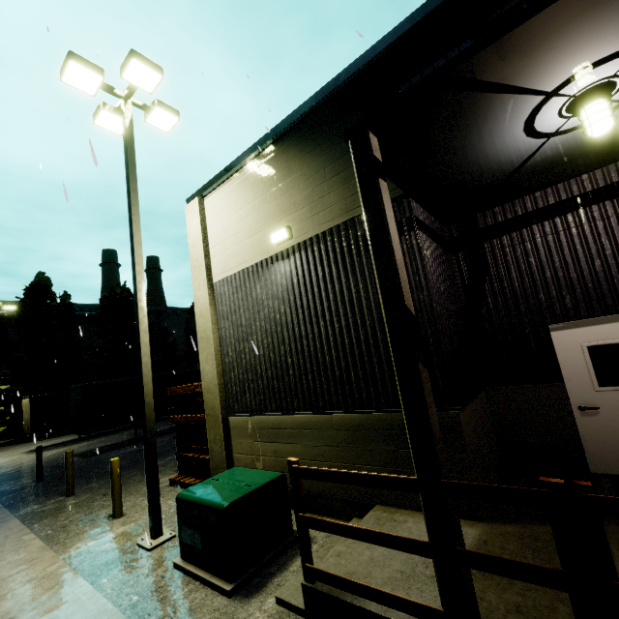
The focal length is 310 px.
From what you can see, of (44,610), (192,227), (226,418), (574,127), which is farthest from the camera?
(192,227)

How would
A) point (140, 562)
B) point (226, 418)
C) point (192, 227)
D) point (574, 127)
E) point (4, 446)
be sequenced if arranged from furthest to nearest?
1. point (4, 446)
2. point (192, 227)
3. point (226, 418)
4. point (140, 562)
5. point (574, 127)

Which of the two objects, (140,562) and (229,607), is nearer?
(229,607)

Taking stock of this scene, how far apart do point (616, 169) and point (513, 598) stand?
6189 mm

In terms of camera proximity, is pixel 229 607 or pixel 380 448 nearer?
pixel 229 607

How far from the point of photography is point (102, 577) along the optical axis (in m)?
5.09

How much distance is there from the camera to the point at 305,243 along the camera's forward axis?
640 centimetres

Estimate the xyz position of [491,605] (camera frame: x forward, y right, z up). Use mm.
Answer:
(2943, 1734, -2819)

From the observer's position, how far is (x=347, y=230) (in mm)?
5766

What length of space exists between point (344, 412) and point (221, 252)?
5.18 meters

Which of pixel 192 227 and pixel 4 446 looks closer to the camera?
pixel 192 227

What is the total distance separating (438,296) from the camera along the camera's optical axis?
16.5ft

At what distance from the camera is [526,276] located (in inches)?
224

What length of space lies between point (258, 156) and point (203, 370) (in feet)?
18.3

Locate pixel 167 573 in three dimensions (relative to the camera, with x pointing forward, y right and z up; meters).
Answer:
(4.91, -2.25, -4.18)

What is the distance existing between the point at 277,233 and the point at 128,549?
267 inches

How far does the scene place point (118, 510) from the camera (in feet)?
24.1

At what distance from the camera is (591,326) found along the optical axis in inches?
204

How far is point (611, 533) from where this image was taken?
12.0ft

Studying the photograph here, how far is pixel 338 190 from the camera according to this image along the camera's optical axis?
233 inches

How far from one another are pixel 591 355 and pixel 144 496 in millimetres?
10784

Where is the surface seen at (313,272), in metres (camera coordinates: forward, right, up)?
(6.23, 0.09, 0.75)

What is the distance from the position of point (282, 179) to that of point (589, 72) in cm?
510
